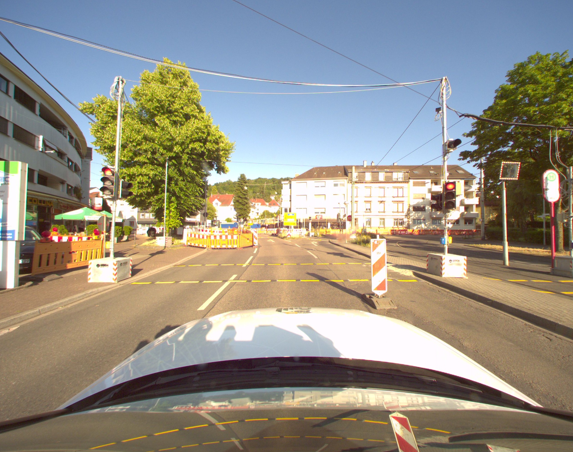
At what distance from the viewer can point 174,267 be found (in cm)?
858

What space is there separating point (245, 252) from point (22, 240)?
29.4 feet

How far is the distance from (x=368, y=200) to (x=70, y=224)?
47.9 metres

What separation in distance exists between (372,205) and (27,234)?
48.7 m

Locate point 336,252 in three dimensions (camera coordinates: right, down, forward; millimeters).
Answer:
(2993, 1550, 12829)

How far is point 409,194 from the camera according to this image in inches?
1820

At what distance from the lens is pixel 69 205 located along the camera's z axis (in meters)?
22.1

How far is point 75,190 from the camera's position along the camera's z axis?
79.2 ft

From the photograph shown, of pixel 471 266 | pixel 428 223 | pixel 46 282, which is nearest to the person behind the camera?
pixel 46 282

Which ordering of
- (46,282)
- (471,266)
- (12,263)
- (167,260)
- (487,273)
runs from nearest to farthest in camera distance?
(12,263) → (46,282) → (487,273) → (471,266) → (167,260)

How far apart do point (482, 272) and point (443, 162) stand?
4.30 meters

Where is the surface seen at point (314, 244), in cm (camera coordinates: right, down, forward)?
(251, 161, 1925)

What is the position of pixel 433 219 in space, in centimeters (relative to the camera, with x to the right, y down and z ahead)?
(3176, -136, 4590)

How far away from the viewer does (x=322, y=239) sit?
25806 millimetres

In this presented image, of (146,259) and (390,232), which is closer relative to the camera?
(146,259)

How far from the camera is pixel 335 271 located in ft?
24.1

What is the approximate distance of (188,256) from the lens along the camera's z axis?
11.8 m

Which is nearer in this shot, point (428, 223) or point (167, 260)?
point (167, 260)

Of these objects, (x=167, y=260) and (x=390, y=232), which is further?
(x=390, y=232)

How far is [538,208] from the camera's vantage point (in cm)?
2334

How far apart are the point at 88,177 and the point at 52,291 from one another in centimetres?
3689

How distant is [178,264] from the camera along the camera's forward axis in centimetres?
969

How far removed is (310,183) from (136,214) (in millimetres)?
49373
